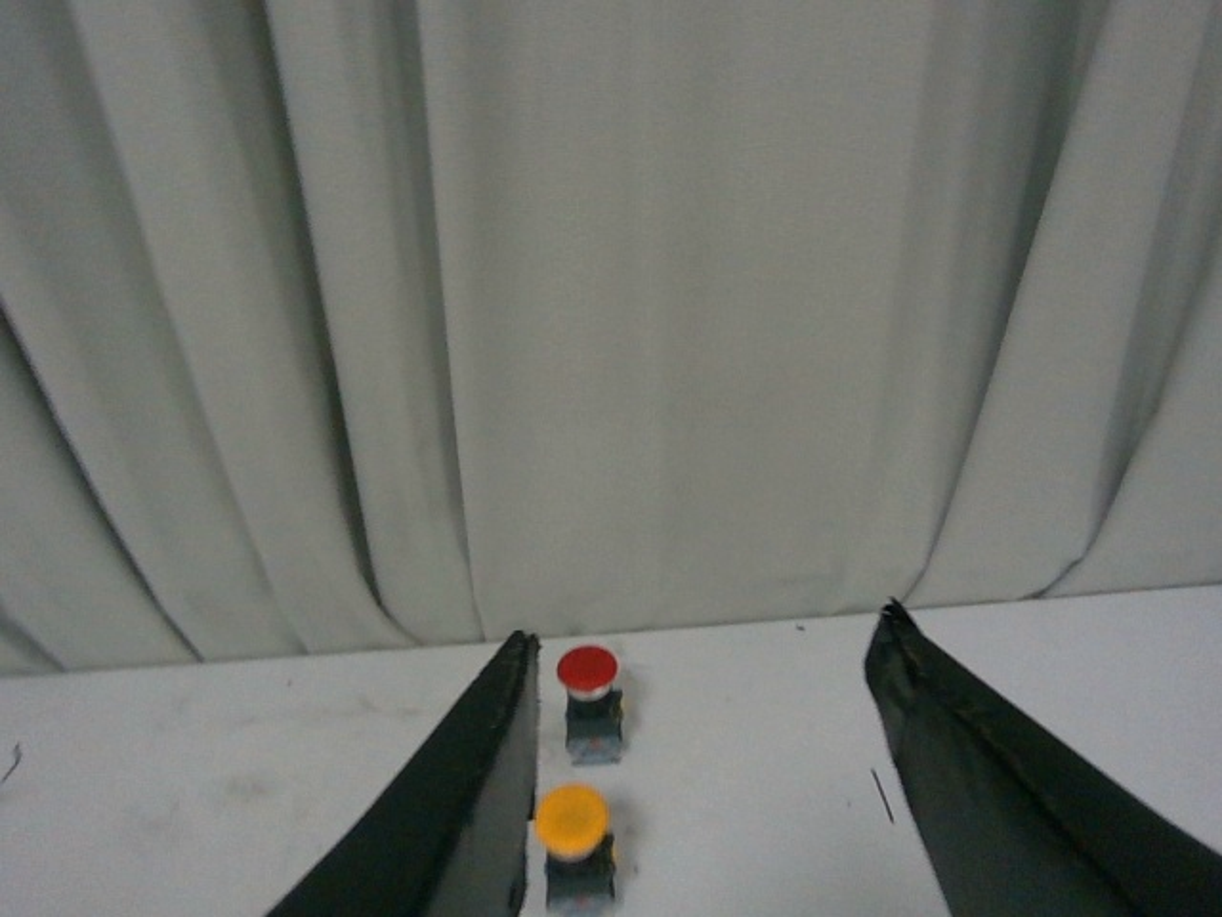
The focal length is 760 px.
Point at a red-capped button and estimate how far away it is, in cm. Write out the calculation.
Position in the image: (587, 669)
Edges: (558, 672), (615, 672)
Size in the image = 615 - 558 = 57 px
Actual size ≈ 3.3 cm
Distance = focal length * actual size / size in the image = 760 * 3.3 / 57 = 44.0 cm
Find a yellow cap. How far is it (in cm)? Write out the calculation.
Position in the image: (569, 816)
Edges: (571, 784), (571, 858)
Size in the image = 858 - 784 = 74 px
Actual size ≈ 3.1 cm
Distance = focal length * actual size / size in the image = 760 * 3.1 / 74 = 31.8 cm
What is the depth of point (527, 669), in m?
0.09
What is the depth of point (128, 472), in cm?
47.1
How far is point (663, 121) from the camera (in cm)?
36.9
